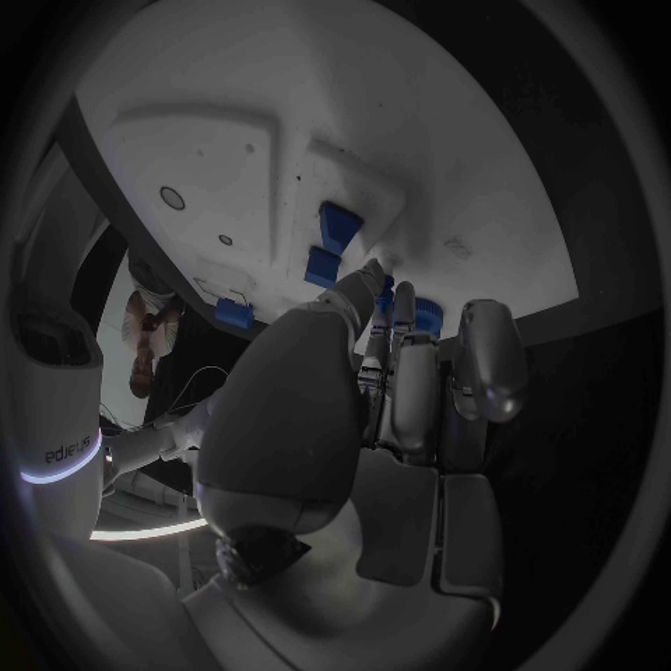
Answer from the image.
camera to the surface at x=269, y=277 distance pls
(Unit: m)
That's 0.190 metres.
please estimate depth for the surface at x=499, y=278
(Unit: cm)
That's 10.3 centimetres.
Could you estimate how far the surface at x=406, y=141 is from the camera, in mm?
Roughly 58 millimetres from the viewpoint.
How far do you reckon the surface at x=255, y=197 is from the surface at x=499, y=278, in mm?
Roughly 165 millimetres in a straight line.
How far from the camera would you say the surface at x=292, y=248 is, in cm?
12.5 centimetres, roughly.
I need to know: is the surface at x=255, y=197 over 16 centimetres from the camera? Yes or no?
No
